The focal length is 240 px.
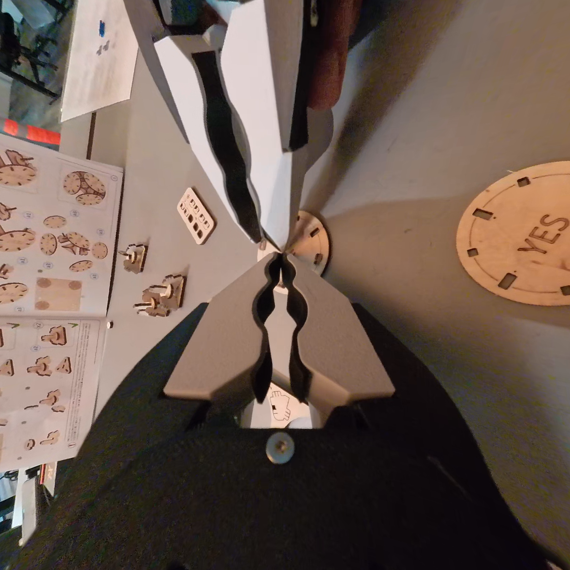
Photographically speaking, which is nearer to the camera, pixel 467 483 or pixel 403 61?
pixel 467 483

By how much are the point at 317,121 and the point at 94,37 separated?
1.633 ft

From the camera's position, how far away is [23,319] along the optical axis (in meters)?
0.26

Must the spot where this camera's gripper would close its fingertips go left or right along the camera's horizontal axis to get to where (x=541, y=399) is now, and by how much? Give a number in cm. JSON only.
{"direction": "right", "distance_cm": 9.5}

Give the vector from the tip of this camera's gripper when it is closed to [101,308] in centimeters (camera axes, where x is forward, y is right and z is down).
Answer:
(14.0, -22.5, 4.3)

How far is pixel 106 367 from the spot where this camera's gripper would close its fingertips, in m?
0.28

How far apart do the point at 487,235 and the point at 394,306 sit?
0.154ft

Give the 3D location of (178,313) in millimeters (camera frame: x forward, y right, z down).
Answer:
(217, -97, 25)

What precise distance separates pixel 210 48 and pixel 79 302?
11.78 inches

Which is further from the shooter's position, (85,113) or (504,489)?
(85,113)

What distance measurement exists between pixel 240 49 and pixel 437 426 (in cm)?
12.7

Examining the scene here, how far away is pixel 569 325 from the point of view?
0.281ft

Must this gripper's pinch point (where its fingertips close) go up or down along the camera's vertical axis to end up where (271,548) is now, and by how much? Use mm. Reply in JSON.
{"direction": "down", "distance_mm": 57}

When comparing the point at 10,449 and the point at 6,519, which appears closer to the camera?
the point at 10,449

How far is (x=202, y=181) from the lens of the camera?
207 millimetres

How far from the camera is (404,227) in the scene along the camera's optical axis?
117 mm

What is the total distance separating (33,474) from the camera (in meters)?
0.37

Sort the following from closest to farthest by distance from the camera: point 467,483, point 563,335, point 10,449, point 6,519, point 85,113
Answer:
point 467,483 → point 563,335 → point 10,449 → point 85,113 → point 6,519

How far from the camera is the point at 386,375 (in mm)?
70

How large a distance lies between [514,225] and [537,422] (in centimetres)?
7.5

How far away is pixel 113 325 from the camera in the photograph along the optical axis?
0.945 feet

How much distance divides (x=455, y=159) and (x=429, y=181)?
1.3 centimetres

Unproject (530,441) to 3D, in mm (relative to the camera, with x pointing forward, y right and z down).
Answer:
(89, 92, 58)

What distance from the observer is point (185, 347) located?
0.08 meters

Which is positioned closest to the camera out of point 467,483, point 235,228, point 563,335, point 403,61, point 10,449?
point 467,483

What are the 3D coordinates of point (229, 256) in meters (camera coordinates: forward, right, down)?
(0.184, -0.043, -0.022)

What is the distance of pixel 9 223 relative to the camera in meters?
0.24
